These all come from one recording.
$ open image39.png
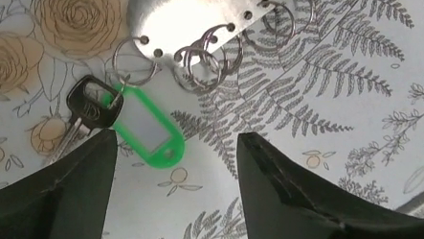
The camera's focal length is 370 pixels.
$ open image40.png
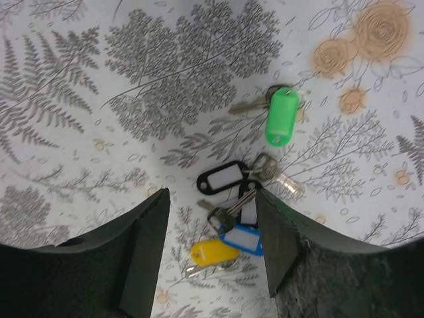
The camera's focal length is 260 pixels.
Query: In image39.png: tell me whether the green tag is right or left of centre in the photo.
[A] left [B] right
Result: [A] left
